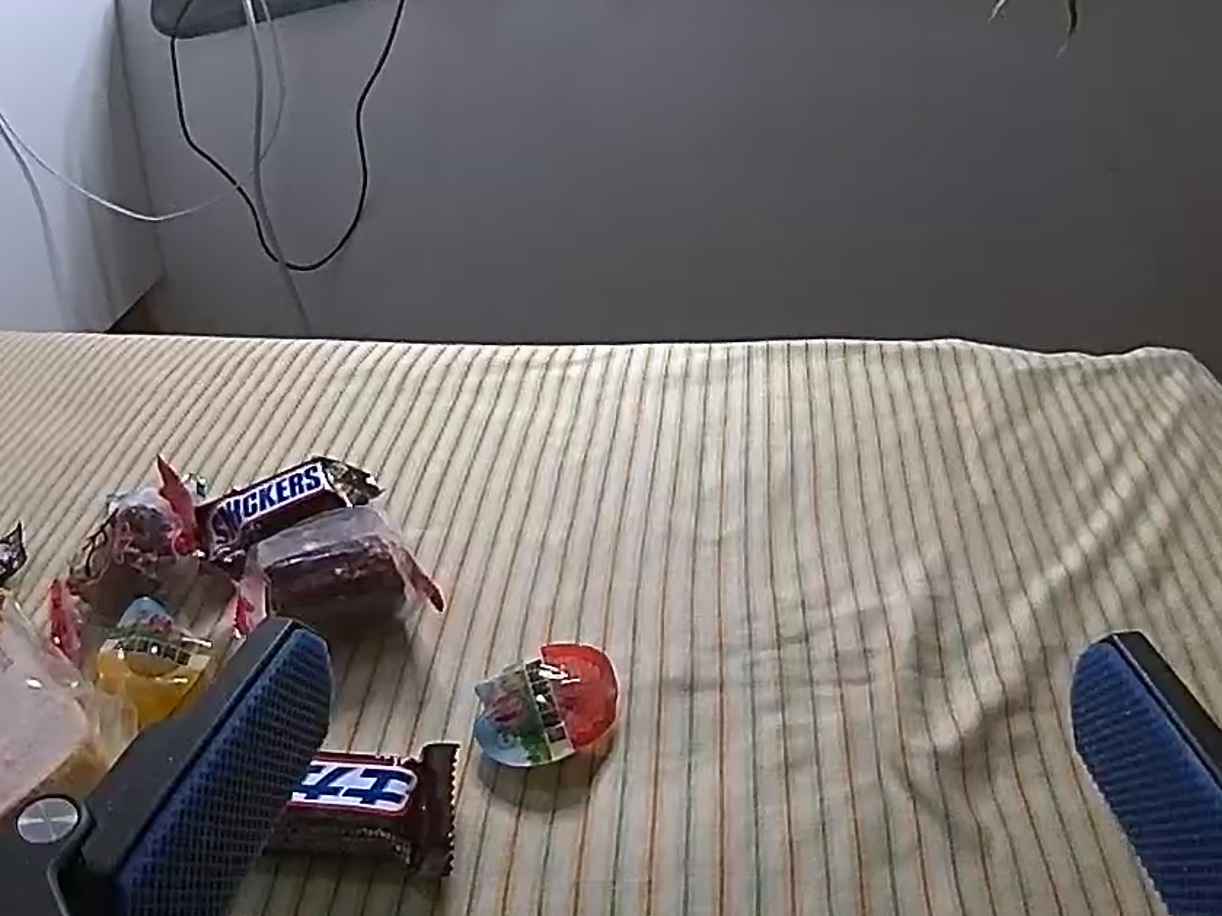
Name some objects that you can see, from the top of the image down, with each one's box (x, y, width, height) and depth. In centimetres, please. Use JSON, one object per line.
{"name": "chocolate bar", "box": [198, 456, 182, 112], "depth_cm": 30.4}
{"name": "brown packaged snack", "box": [66, 457, 132, 158], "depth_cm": 27.1}
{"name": "brown packaged snack", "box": [253, 505, 190, 127], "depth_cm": 27.0}
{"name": "chocolate bar", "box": [268, 741, 191, 136], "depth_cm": 20.6}

